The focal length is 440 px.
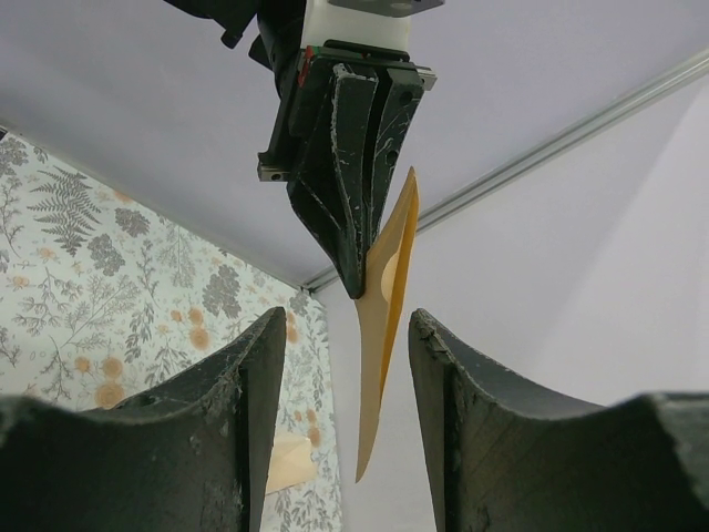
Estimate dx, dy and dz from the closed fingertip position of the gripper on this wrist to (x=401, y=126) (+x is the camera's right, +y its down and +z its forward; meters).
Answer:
(0.029, -0.094, 0.086)

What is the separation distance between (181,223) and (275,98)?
0.306 metres

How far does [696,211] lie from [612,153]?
0.183m

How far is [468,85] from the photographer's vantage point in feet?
2.418

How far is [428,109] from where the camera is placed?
29.99 inches

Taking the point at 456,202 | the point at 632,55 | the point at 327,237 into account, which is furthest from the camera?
the point at 456,202

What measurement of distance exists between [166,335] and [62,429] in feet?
2.341

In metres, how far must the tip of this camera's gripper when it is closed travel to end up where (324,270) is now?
0.949

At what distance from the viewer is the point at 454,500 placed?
8.6cm

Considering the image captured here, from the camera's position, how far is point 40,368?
0.528 m

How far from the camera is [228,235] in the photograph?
0.916 meters

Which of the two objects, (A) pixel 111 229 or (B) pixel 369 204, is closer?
(B) pixel 369 204

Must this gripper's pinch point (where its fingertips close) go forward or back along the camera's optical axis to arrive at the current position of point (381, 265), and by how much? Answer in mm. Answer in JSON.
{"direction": "forward", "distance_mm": 65}

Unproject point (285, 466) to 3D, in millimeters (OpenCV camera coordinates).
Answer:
(-95, 281, 611)

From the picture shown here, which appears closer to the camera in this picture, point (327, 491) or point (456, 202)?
point (327, 491)

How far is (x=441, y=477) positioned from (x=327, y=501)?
2.642 feet

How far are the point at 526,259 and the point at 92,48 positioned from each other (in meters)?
0.779

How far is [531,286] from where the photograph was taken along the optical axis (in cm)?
78.0

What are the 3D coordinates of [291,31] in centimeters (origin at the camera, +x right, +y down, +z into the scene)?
(-3.7, -14.4, 26.3)

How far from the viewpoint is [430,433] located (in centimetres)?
11.2

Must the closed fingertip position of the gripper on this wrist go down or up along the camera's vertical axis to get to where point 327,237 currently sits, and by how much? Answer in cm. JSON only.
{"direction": "up", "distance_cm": 3.6}

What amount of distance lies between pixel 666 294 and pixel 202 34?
78.0 cm

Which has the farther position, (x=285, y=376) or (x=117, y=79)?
(x=285, y=376)

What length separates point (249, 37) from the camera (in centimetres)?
62.1

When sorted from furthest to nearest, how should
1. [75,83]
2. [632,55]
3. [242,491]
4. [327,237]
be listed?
[632,55], [75,83], [327,237], [242,491]

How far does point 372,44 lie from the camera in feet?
0.736

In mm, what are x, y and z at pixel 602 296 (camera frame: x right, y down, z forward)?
(405, 47, 700)
